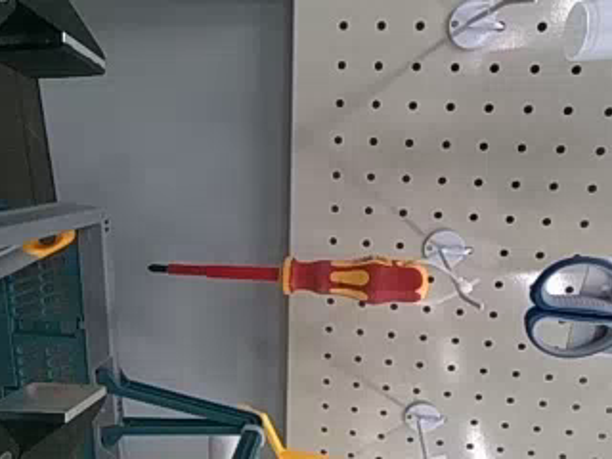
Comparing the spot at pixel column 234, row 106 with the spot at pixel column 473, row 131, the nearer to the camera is the spot at pixel column 473, row 131.
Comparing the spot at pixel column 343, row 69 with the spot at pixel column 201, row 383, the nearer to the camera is the spot at pixel column 343, row 69.
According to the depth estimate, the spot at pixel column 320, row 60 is 0.329m from the camera.
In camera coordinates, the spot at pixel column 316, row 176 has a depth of 0.353m.
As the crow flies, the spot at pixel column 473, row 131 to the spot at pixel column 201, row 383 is 0.387m.
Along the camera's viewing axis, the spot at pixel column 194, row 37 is 0.368m out.
